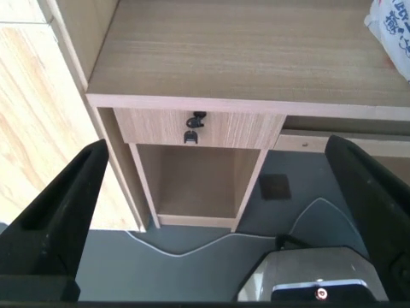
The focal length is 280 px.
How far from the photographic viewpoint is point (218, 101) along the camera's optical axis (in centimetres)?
42.0

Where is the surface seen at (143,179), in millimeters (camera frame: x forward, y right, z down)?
(689, -155, 66)

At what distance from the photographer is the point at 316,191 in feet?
3.705

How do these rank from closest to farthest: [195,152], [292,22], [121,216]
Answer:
[292,22] → [121,216] → [195,152]

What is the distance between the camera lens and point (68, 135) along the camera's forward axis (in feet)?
1.633

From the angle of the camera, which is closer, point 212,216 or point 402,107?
point 402,107

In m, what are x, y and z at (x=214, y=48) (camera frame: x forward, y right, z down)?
(0.483, 0.014, -0.178)

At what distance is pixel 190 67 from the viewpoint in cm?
45.4

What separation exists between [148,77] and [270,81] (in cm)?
18.8

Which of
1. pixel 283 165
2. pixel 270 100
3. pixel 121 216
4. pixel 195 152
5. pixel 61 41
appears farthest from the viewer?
pixel 283 165

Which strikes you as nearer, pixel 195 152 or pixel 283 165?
pixel 195 152

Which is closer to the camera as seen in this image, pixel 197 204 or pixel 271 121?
pixel 271 121

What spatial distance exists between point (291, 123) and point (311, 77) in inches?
3.65

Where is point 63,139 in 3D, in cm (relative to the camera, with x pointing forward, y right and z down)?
(50.5, -26.2, -2.7)

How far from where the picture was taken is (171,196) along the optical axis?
94.8 centimetres

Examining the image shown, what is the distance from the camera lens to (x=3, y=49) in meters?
0.351

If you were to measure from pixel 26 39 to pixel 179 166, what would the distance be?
0.717 metres

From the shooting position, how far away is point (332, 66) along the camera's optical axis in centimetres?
47.5

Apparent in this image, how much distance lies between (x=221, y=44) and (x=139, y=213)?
564mm

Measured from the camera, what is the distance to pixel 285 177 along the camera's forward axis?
115.5 centimetres

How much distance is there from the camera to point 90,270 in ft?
2.993

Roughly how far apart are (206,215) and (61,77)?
25.81 inches

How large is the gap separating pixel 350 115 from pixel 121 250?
829mm
